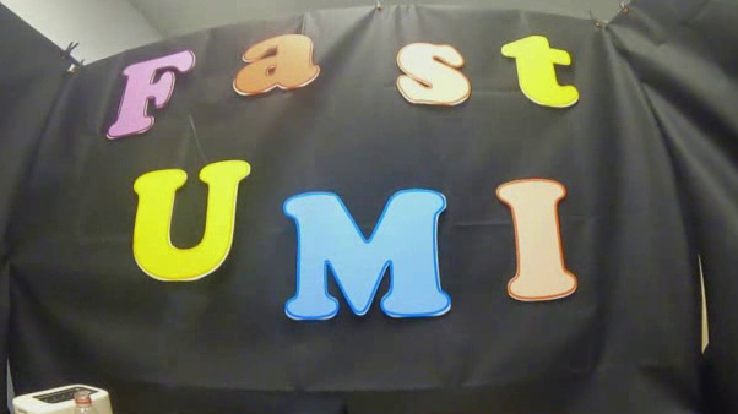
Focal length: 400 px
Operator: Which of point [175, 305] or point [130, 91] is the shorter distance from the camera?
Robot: point [175, 305]
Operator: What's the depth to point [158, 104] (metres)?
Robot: approximately 1.031 m
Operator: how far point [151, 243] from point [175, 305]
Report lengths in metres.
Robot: approximately 0.188 m
